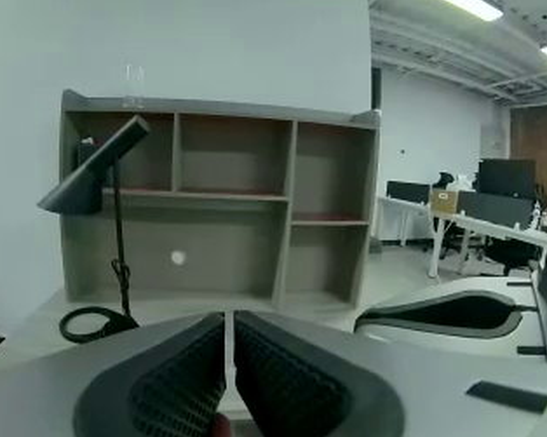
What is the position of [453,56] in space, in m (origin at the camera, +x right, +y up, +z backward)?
(2.696, 2.218, -3.102)

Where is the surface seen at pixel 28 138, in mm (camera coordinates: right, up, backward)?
(-788, 247, -607)

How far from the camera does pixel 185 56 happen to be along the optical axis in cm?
67.7

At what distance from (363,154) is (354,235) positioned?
0.843 ft

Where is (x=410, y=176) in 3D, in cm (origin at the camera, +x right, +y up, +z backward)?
(213.2, 60.7, -392.7)

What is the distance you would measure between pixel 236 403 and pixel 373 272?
9.484ft

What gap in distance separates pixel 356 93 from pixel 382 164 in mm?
3257

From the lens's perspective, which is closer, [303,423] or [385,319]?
[303,423]

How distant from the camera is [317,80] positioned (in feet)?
2.586

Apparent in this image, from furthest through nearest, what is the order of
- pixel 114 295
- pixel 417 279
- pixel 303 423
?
pixel 417 279
pixel 114 295
pixel 303 423

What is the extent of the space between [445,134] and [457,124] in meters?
0.368

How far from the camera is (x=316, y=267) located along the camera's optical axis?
90.8 cm

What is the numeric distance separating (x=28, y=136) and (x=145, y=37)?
1.674ft

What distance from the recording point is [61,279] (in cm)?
73.2

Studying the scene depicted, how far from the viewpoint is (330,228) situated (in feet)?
2.919

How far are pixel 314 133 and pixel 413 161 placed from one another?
3.789 m

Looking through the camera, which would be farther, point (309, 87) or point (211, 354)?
point (309, 87)

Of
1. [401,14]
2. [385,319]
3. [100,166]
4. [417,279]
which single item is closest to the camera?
[385,319]

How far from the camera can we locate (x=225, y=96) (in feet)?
2.404

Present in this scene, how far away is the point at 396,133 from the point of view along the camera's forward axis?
147.14 inches

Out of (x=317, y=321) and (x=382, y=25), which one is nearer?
(x=317, y=321)

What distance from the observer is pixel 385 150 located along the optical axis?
147.67 inches

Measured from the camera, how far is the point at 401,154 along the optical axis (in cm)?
382.1
